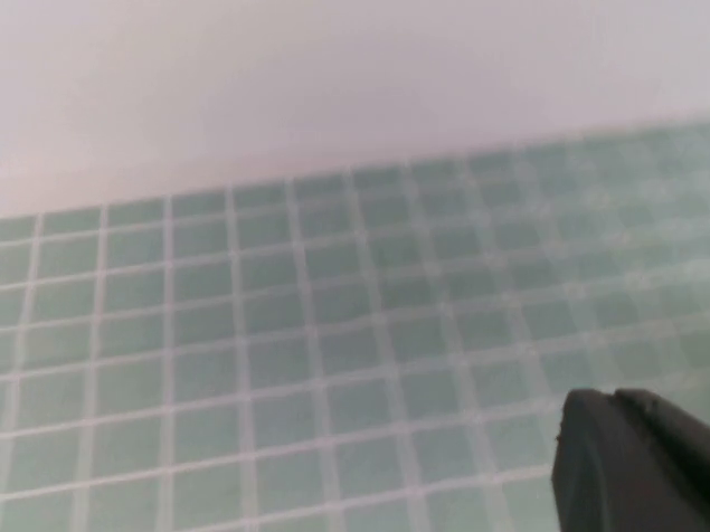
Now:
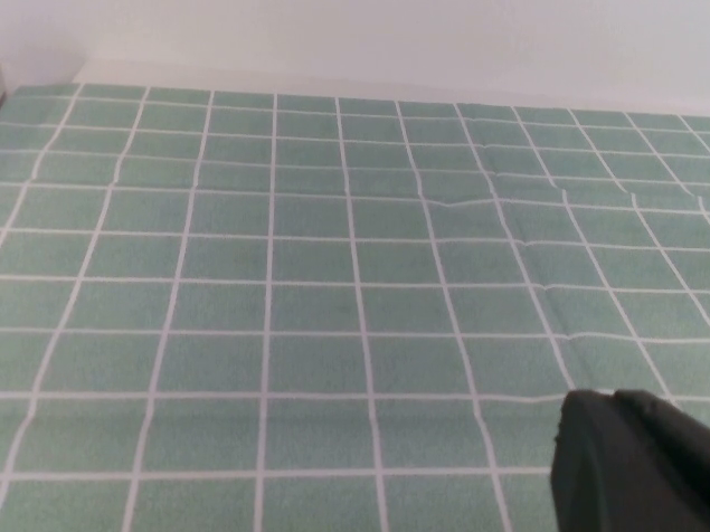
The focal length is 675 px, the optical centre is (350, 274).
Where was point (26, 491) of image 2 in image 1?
out of view
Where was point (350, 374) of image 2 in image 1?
out of view
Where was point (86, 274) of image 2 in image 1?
out of view
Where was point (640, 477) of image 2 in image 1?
on the gripper
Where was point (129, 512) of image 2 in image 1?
out of view
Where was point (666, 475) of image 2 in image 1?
on the gripper
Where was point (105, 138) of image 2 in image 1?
out of view
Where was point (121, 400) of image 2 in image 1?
out of view
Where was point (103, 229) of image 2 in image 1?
out of view
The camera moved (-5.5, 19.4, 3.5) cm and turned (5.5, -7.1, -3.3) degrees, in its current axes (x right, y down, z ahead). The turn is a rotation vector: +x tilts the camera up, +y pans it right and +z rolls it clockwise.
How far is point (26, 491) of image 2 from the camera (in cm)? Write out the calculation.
Same point in image 1: out of view, so can't triangulate
Depth by eye ~ 30.0 cm
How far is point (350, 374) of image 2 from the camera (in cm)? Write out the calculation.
Same point in image 1: out of view, so can't triangulate
Depth by eye ~ 37.2 cm
